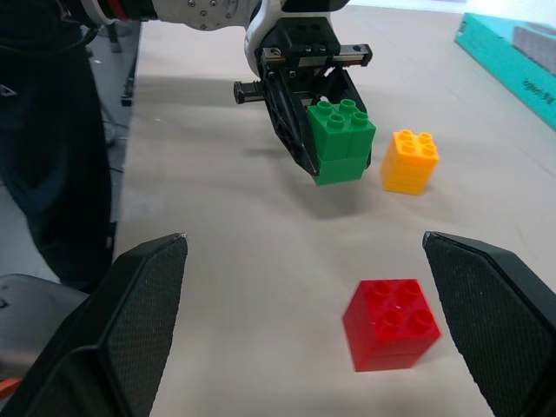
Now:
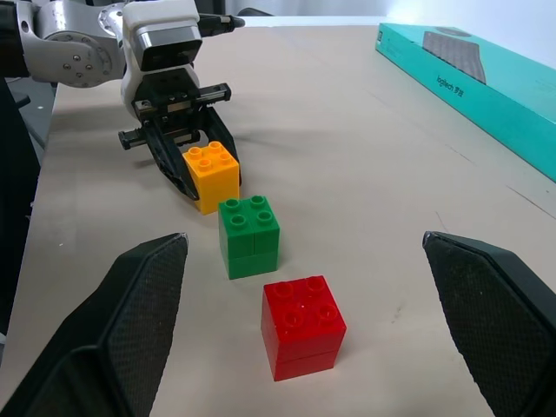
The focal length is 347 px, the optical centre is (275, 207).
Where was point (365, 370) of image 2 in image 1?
[443, 376]
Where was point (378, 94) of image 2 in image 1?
[457, 91]
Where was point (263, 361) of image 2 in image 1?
[344, 351]
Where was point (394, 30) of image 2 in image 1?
[481, 22]
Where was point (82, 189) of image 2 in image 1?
[168, 157]
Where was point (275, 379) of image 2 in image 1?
[356, 369]
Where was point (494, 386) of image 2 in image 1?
on the gripper
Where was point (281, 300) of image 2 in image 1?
[379, 297]
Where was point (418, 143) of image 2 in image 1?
[498, 150]
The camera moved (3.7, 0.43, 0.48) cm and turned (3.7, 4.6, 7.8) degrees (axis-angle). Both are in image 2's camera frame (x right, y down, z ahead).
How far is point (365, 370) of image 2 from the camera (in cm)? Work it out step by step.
Same point in image 1: (443, 376)
Lens distortion: small
Without the rotation = (443, 376) rotated by (-3.7, -4.6, -7.8) degrees = (437, 375)
Disparity in x = 437 − 365 = 72 px
Pixels from centre = 437 − 275 = 162 px
Depth = (focal length × move right − pixels from centre × move ahead) ÷ disparity = (347 × 3.7 − 162 × 0.48) ÷ 72 = (1283.9 − 77.76) ÷ 72 = 1206.14 ÷ 72 = 16.8 cm
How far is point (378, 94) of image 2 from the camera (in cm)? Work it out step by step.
Same point in image 1: (457, 91)
Lens distortion: small
Without the rotation = (457, 91) rotated by (-3.7, -4.6, -7.8) degrees = (405, 99)
Disparity in x = 405 − 378 = 27 px
Pixels from centre = 405 − 275 = 130 px
Depth = (focal length × move right − pixels from centre × move ahead) ÷ disparity = (347 × 3.7 − 130 × 0.48) ÷ 27 = (1283.9 − 62.4) ÷ 27 = 1221.5 ÷ 27 = 45.2 cm
